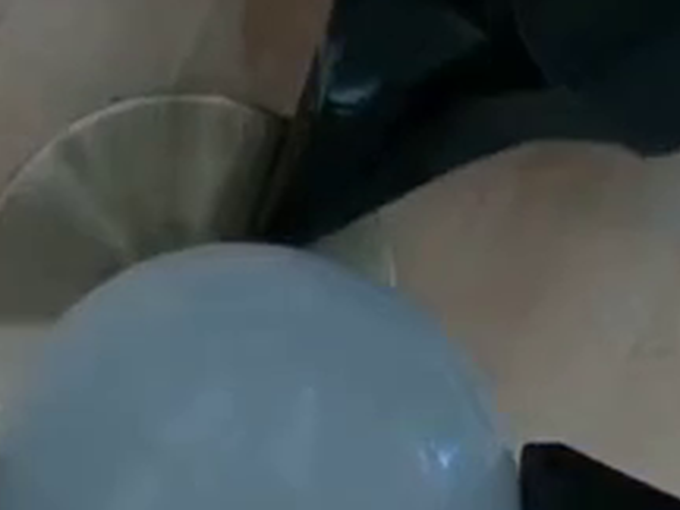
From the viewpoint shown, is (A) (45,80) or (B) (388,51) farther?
(A) (45,80)

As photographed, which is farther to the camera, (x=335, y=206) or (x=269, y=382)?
(x=335, y=206)

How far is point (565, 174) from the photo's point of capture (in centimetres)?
25.7

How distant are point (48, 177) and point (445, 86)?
9.6 cm

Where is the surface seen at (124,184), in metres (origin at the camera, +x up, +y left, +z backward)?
(0.016, 0.050, -0.234)

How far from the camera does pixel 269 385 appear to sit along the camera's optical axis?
3.94 inches

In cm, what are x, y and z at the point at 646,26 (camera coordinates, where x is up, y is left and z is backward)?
(2.5, -3.3, -12.1)

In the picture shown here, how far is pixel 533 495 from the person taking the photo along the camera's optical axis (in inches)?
4.18

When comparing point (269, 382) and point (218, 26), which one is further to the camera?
point (218, 26)

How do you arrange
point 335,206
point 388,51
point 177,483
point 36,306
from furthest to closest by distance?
point 36,306
point 335,206
point 388,51
point 177,483

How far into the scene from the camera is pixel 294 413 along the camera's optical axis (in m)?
0.100

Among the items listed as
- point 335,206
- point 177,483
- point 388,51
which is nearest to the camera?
point 177,483

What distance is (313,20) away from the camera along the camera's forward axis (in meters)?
0.239

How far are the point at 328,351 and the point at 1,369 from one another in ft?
0.501

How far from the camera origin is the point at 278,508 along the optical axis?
0.319 ft

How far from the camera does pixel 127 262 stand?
23.6 centimetres

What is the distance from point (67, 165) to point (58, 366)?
0.443ft

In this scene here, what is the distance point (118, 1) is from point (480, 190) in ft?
0.312

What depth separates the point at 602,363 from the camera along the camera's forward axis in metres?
0.265

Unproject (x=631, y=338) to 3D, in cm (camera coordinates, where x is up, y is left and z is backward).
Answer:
(-2.1, -6.9, -26.6)

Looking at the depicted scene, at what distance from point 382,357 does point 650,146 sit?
0.049 metres

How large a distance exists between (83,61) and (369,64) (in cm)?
7.8

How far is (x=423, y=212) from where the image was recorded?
0.250m
